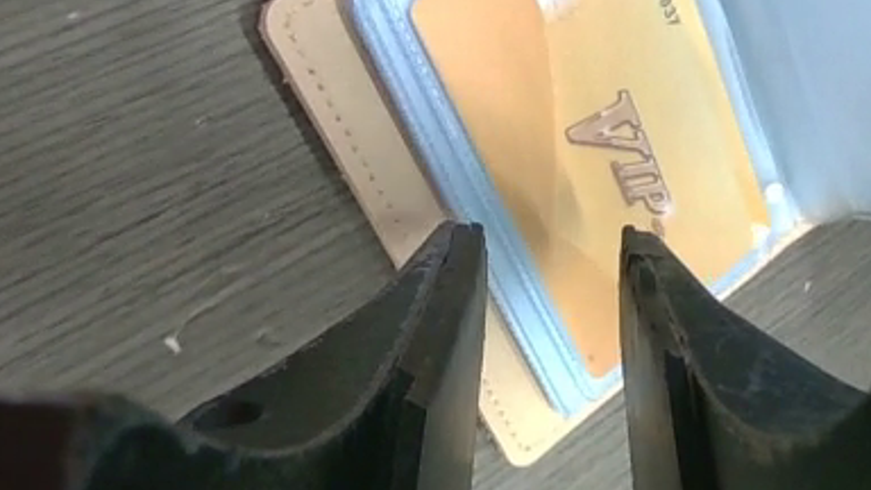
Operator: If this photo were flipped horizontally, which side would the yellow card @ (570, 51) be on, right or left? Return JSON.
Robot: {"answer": "left"}
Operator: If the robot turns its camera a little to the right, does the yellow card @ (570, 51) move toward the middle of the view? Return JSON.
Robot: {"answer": "yes"}
